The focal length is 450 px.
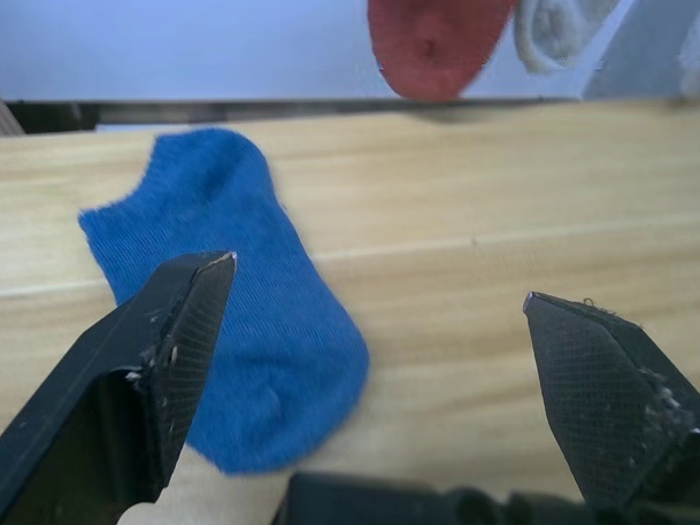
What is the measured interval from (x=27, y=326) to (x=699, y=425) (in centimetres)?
22.5

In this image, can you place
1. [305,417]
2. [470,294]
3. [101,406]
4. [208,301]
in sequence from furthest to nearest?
[470,294] → [305,417] → [208,301] → [101,406]

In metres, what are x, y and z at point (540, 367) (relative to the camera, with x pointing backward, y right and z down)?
(-0.101, 0.042, 0.023)

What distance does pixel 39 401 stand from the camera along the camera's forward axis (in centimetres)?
5.9

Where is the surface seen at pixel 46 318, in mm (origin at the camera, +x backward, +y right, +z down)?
(-194, -129, 24)

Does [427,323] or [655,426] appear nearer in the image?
[655,426]

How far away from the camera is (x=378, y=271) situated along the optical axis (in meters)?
0.24

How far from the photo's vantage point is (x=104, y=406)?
2.37 inches

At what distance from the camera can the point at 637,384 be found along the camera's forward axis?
2.70 inches

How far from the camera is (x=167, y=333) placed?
0.215 ft

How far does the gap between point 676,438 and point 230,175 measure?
0.21m

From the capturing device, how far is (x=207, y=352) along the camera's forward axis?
3.39 inches

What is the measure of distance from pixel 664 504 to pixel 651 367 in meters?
0.02

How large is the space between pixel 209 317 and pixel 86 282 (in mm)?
149

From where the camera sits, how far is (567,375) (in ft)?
0.29

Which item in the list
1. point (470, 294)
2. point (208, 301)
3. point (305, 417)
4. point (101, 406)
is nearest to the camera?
point (101, 406)

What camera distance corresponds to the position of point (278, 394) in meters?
0.17

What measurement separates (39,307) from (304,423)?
0.422ft

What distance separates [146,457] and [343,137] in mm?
267

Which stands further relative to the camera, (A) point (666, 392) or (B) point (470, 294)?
(B) point (470, 294)

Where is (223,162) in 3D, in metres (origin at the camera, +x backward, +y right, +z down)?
(-0.230, -0.063, -0.049)

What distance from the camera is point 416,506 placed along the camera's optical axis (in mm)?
53

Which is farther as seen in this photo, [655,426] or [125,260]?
[125,260]
